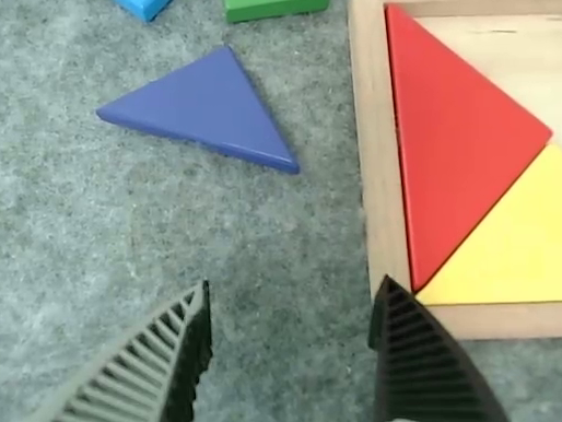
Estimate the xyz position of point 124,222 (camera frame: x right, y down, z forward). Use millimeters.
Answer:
(-41, 3, 127)

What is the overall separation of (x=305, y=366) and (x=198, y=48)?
3.56 inches

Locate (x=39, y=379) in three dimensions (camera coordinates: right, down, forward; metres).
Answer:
(-0.061, 0.043, 0.123)

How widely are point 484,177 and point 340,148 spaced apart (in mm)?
38

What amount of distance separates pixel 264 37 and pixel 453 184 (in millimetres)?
65

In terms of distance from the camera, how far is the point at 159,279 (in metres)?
0.128

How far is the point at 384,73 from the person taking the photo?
13.7cm

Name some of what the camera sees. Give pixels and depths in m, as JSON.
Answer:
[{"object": "yellow triangle", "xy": [539, 242], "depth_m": 0.132}, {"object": "square wooden tray", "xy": [366, 131], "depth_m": 0.134}, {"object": "dark blue triangle", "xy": [206, 110], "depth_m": 0.128}, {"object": "red triangle", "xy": [452, 131], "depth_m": 0.136}]

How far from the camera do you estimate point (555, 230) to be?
13.3 cm

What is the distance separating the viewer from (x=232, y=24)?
0.141 m

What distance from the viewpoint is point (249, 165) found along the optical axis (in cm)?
13.1

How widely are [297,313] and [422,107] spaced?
0.064 m

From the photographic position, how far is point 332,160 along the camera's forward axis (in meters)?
0.134

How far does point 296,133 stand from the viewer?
135mm

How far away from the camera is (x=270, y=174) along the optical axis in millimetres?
131
